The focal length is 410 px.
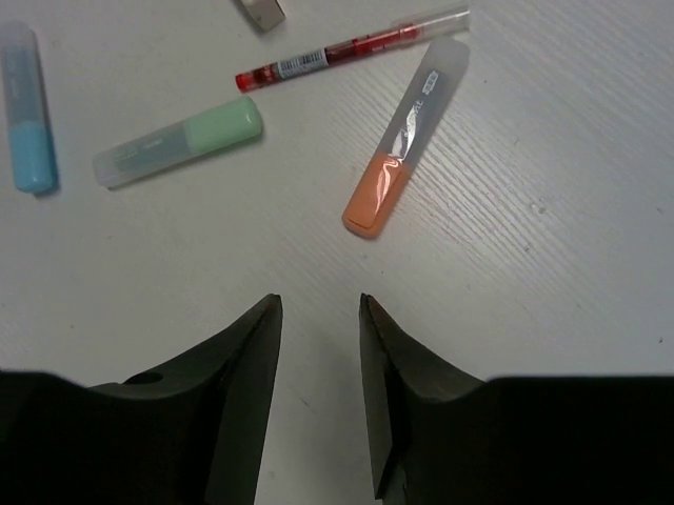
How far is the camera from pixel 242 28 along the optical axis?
10.21 inches

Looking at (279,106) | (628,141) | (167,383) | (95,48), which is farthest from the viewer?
(95,48)

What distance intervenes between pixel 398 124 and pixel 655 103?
134 millimetres

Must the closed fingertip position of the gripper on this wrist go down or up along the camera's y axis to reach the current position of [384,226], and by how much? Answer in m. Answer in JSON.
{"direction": "up", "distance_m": 0.035}

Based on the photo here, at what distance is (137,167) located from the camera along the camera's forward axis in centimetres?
26.3

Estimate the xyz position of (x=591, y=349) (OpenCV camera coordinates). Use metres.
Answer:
(0.138, 0.049, 0.221)

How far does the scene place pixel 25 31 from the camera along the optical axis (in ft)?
0.935

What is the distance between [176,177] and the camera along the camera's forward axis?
0.884 ft

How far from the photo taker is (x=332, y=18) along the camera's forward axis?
0.813ft

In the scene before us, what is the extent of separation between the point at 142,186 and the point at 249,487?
0.230 meters

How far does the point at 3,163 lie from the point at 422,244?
0.305 metres

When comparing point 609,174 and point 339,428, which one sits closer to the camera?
point 609,174

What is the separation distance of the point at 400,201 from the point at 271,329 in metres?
0.137

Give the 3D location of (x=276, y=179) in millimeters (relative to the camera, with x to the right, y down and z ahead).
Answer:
(-38, -49, 256)

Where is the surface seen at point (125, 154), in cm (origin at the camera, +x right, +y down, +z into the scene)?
(-13.5, -6.7, 26.1)

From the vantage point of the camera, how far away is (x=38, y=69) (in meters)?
0.290

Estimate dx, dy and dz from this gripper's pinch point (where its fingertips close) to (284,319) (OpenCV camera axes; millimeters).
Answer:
(-26, 21, 106)

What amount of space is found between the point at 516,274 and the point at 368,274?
0.083 meters

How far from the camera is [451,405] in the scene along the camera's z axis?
0.140ft

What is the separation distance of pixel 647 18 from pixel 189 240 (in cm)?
28.8

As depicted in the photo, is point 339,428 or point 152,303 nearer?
point 339,428

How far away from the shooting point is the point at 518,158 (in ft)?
0.747

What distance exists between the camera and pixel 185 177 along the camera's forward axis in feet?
0.879

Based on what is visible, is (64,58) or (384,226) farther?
(64,58)

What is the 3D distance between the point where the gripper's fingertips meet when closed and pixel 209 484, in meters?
0.082

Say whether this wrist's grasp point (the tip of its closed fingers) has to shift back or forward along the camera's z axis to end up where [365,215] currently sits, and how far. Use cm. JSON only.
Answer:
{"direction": "forward", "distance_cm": 7.9}

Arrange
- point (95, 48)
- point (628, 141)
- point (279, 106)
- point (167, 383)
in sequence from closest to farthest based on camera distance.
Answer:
point (167, 383)
point (628, 141)
point (279, 106)
point (95, 48)
